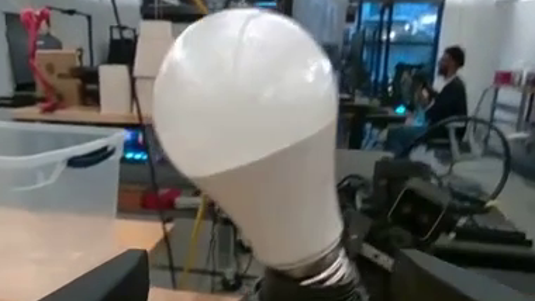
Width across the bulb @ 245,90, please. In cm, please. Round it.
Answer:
5 cm
